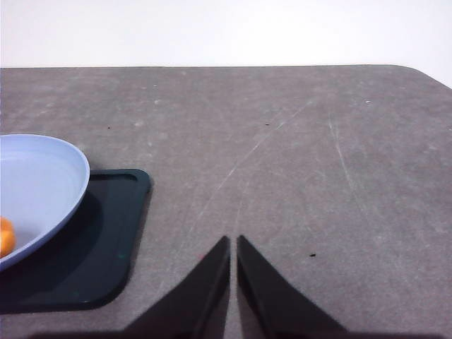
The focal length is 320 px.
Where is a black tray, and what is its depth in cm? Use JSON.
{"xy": [78, 272], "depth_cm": 24.3}
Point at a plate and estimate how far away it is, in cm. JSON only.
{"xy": [44, 171], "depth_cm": 33.9}
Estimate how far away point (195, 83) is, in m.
0.602
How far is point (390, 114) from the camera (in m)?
0.503
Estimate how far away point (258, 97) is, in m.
0.550
